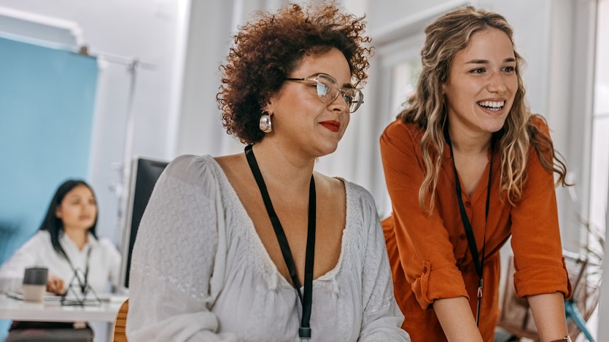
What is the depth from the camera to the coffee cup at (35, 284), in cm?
272.5
